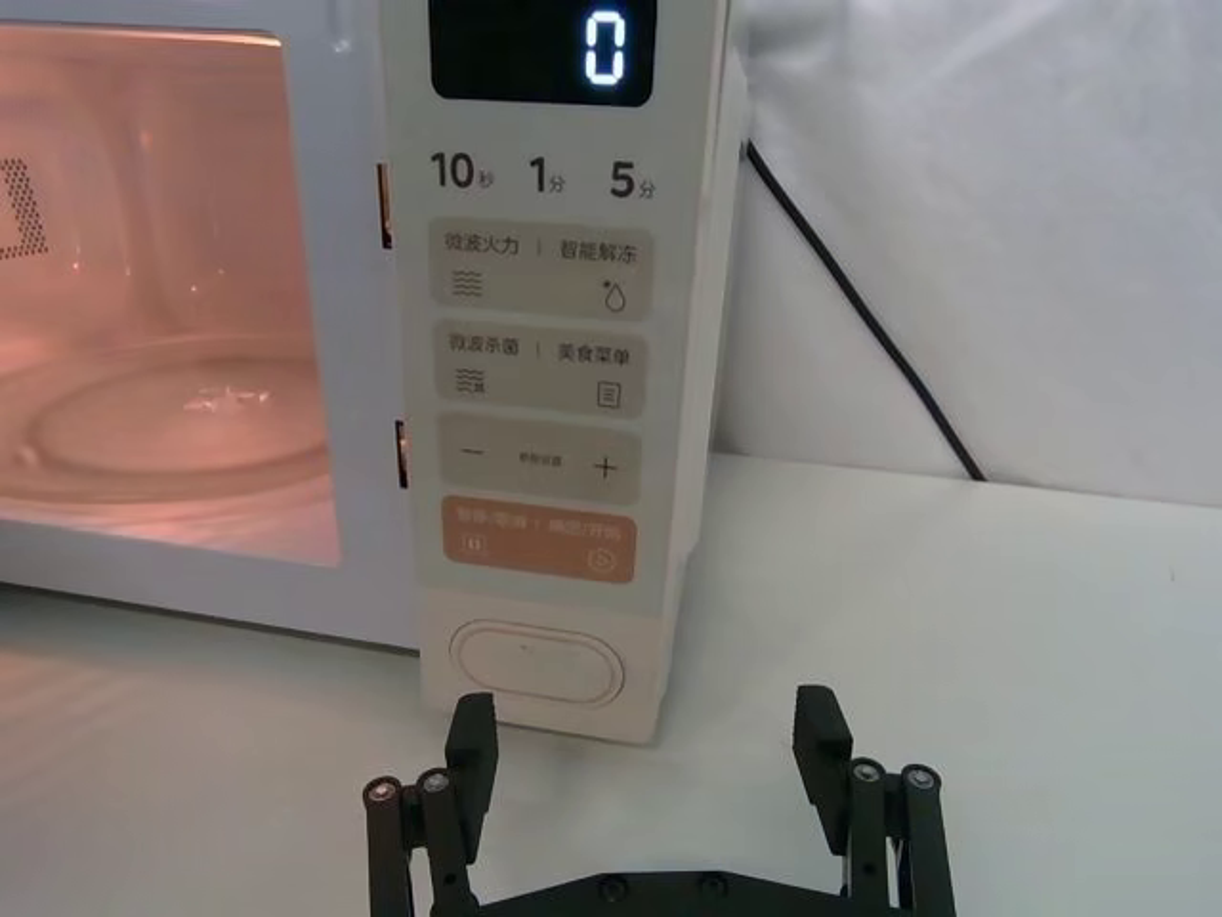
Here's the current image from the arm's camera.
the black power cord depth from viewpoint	42.8 cm.
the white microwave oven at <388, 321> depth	20.1 cm.
